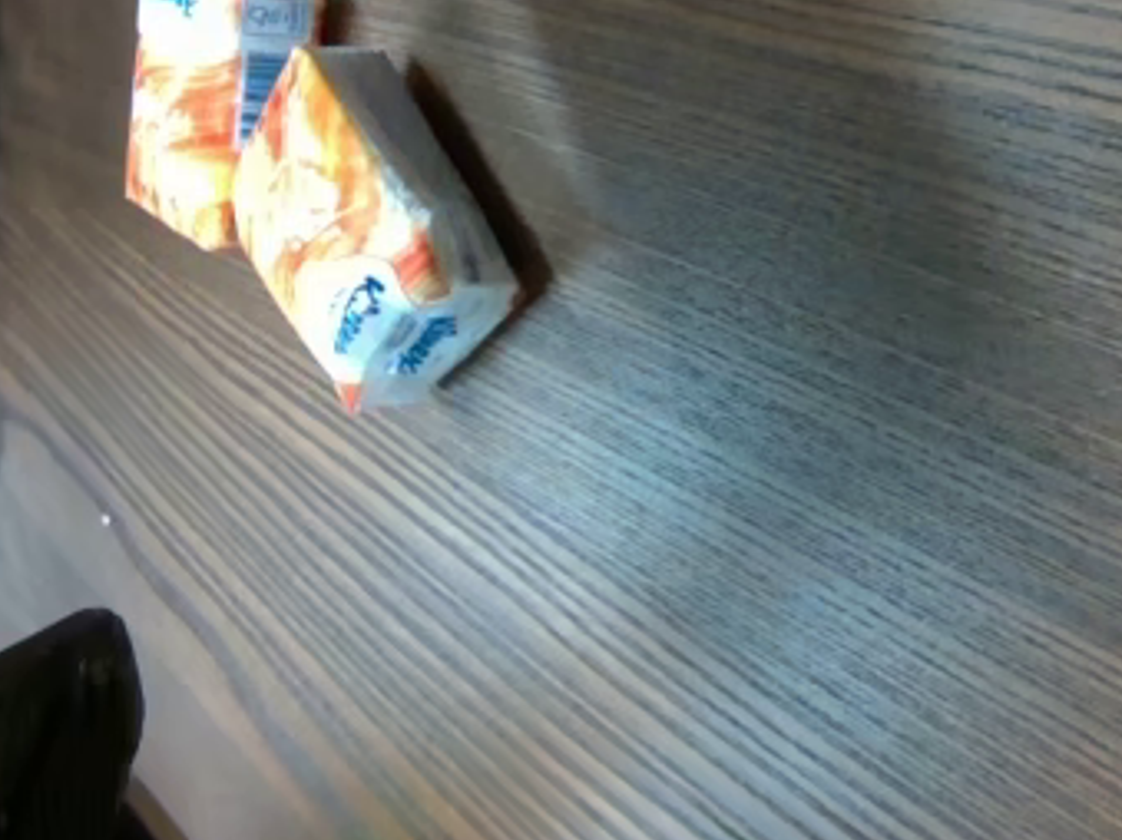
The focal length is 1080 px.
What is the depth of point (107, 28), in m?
0.36
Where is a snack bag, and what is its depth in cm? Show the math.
Position in the image: (369, 239)
Edge pixels: (278, 86), (444, 371)
Size in pixels = √((444 − 278)² + (371 − 86)²) = 330 px
Real size ≈ 7.5 cm
Depth = focal length × real size ÷ size in pixels = 1080 × 7.5 ÷ 330 = 24.5 cm
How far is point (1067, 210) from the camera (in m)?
0.17
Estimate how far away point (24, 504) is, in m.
0.46
